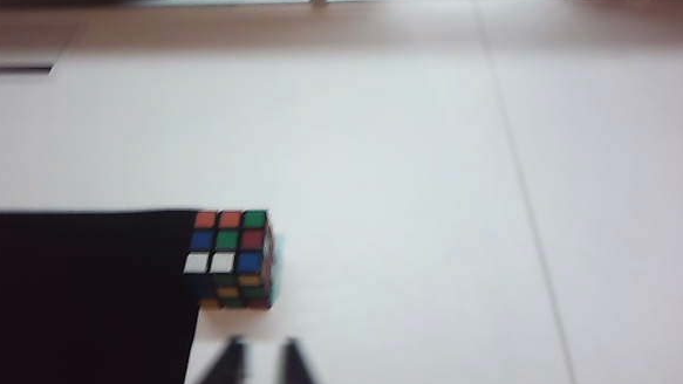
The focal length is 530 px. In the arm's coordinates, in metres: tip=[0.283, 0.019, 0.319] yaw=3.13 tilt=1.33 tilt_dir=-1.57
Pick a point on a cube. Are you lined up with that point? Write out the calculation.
Cube: at (231, 260)
Where the gripper would land if lowered vertically: below the image
Offset right in the image ≈ -0.071 m
Offset up in the image ≈ 0.173 m
Image right, in the arm's axes = (cos(yaw), sin(yaw)) = (cos(3.13), sin(3.13)) = (-1.000, 0.012)
Image up, in the arm's axes = (-sin(yaw), cos(yaw)) = (-0.012, -1.000)
Move = offset right * image right + offset up * image up = -0.071 * (-1.000, 0.012) + 0.173 * (-0.012, -1.000) = (0.069, -0.174) m
New position = tip + move = (0.283, 0.019) + (0.069, -0.174) = (0.352, -0.155) m
Distance to move = sqrt(0.069^2 + (-0.174)^2) = 0.187 m
Lined up (within 0.02 m)? 0.187 >= 0.02, so no
